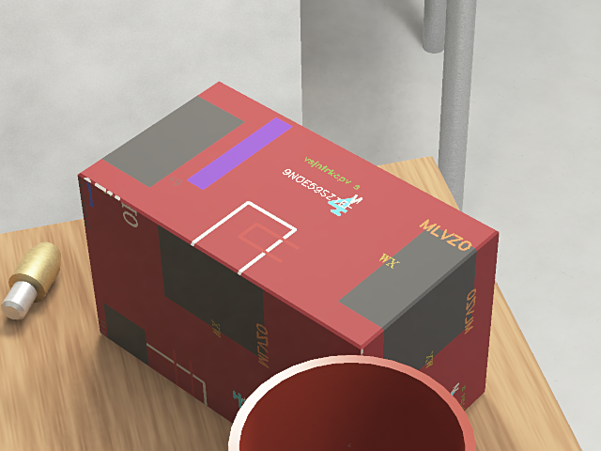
farther item, the box at <278, 256> vs the plug at <31, 279>: The plug.
distance from the point at <181, 185> to the box at <278, 256>: 2.0 inches.
range to the point at <522, 106>: 74.4 inches.
range to the point at <145, 398>: 22.8 inches.
camera range to the point at <181, 185>: 21.5 inches.
front-most of the point at <438, 316>, the point at <580, 275>: The point at <438, 316>.
